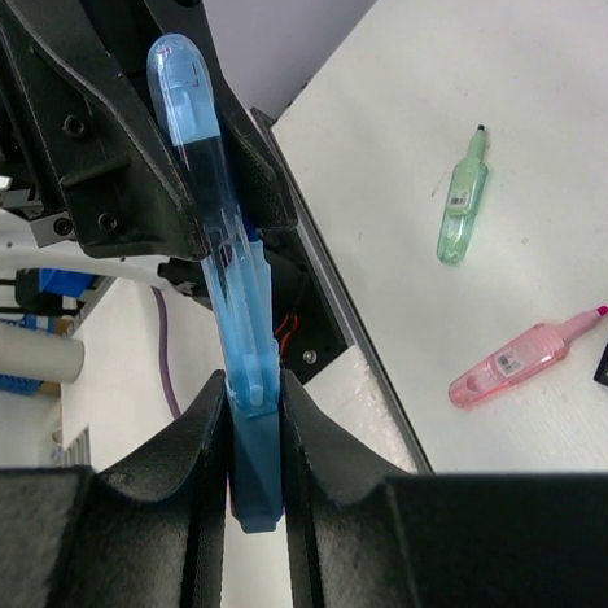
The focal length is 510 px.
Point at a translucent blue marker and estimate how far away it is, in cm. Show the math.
Location: (237, 271)
Endpoints: (180, 35), (278, 518)
Size in pixels = √((278 - 180)² + (518 - 35)²) = 493 px
Real size ≈ 10.6 cm
Distance from the camera = focal length × real size / size in pixels = 510 × 10.6 / 493 = 11.0 cm
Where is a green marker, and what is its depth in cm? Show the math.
Location: (471, 173)
Endpoints: (446, 263), (483, 125)
Size in pixels = √((483 - 446)² + (263 - 125)²) = 143 px
Real size ≈ 11.8 cm
Distance from the camera = focal length × real size / size in pixels = 510 × 11.8 / 143 = 42.1 cm
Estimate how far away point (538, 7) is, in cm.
41.0
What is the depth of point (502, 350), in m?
0.35
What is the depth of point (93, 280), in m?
1.14
